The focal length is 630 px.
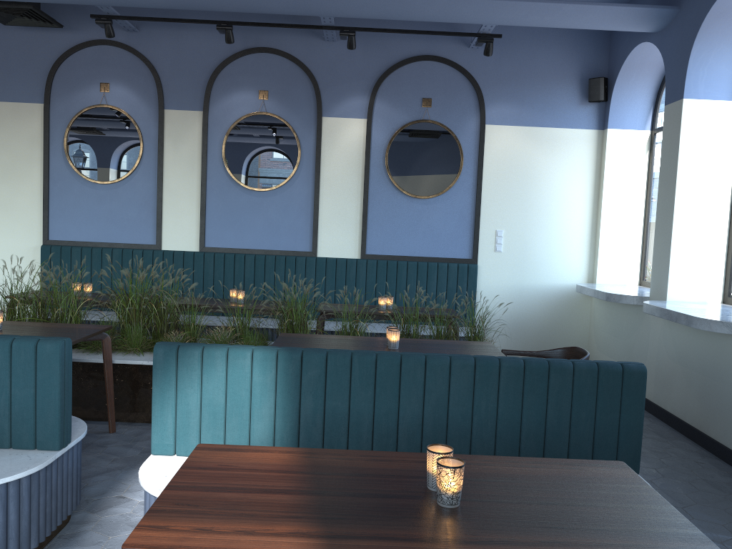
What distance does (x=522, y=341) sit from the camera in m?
7.12

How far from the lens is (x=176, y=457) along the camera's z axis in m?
2.82

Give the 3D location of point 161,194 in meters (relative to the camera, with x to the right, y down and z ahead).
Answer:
(-2.23, -0.88, 6.94)

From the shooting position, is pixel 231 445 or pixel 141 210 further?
pixel 141 210

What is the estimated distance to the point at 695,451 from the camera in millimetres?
4579

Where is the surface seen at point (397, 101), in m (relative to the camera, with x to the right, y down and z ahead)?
(0.35, -1.88, 6.90)

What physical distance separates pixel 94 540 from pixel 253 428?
949 mm

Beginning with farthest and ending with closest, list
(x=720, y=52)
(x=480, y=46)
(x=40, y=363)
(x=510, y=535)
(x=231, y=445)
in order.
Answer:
(x=480, y=46), (x=720, y=52), (x=40, y=363), (x=231, y=445), (x=510, y=535)

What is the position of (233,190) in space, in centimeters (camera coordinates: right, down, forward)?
(-146, -92, 697)

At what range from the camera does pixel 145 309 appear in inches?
199

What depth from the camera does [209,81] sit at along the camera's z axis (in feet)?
22.5

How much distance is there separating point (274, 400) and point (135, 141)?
5023mm

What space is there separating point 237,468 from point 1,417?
1.50 metres

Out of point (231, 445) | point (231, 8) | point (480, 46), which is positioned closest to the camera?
point (231, 445)

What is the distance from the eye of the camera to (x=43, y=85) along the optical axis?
6867 mm

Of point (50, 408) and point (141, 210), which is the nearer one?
point (50, 408)

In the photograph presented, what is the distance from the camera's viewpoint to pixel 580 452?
284 centimetres

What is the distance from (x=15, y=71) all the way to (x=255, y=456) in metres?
6.53

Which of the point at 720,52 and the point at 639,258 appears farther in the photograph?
the point at 639,258

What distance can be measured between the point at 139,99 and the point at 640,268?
18.9 ft

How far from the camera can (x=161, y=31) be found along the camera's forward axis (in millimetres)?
6831

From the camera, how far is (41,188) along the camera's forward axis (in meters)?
6.95

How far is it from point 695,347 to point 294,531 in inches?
168
